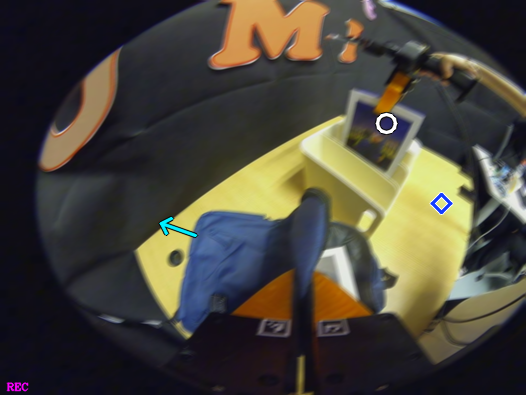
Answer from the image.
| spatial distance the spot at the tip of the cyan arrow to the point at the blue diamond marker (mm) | 1011 |
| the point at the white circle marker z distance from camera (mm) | 273 |
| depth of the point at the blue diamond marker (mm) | 381 |
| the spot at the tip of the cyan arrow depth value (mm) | 537 |
